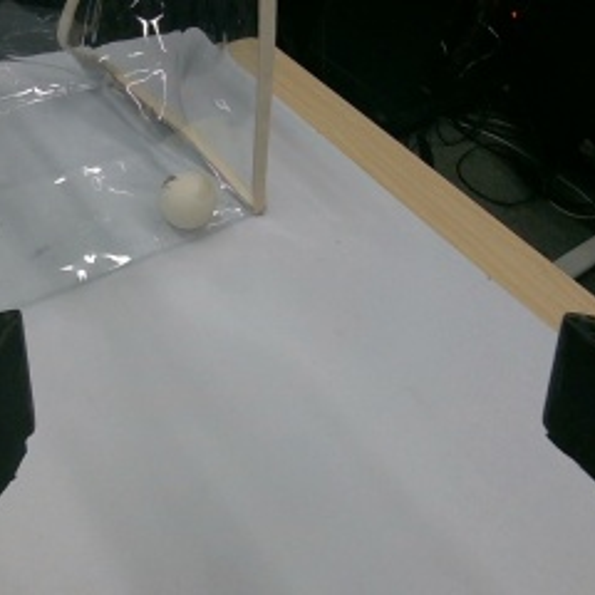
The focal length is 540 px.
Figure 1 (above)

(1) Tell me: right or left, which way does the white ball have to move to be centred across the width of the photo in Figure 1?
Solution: right
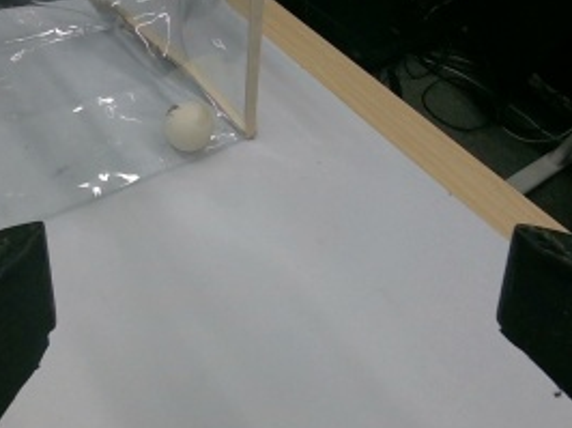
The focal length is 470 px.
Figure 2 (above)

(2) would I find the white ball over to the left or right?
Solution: left
